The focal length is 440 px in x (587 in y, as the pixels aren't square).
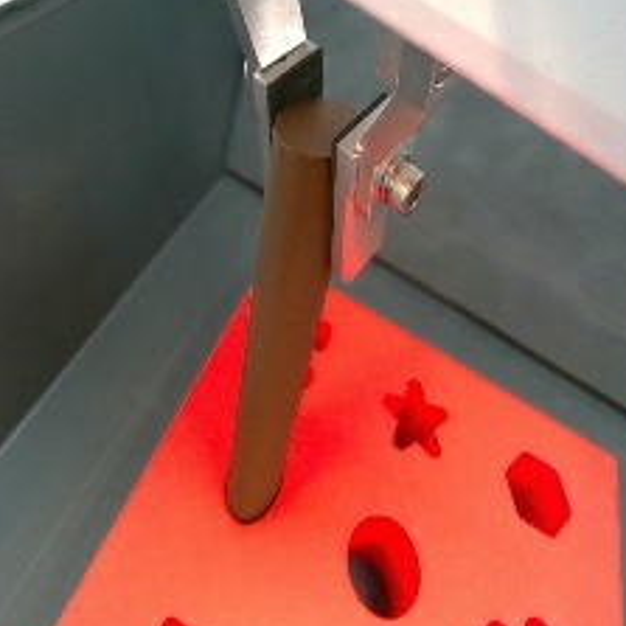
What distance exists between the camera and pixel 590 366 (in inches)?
13.30

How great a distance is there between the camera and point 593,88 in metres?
0.066

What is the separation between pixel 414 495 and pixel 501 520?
4.6 cm

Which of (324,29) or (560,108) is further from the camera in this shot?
(324,29)

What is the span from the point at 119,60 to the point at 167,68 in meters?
0.043

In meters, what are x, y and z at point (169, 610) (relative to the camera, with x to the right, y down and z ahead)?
(-0.060, 0.094, 0.183)

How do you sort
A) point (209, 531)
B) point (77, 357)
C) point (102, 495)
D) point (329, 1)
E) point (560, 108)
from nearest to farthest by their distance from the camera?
point (560, 108) → point (209, 531) → point (102, 495) → point (77, 357) → point (329, 1)

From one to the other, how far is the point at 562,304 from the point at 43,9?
374 millimetres

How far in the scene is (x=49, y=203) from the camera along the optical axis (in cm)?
25.1

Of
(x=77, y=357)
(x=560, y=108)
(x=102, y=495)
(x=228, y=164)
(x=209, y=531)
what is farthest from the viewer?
(x=228, y=164)

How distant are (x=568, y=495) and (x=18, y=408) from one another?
0.318 metres

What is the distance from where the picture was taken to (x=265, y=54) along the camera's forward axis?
12.0 cm

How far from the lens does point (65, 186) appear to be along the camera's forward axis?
0.851ft

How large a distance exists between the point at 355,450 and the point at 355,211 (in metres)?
0.139

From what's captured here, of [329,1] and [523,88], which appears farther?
[329,1]

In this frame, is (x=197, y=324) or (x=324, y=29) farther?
(x=324, y=29)

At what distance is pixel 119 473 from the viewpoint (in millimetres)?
256

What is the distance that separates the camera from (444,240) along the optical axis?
35.7 centimetres

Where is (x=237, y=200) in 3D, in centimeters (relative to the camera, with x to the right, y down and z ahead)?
(-6.7, -7.4, 38.4)

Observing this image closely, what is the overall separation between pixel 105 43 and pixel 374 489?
0.253 meters

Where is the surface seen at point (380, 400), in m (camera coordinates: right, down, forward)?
(0.038, 0.037, 0.251)

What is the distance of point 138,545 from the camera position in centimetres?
19.3

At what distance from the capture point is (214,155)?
0.381 meters
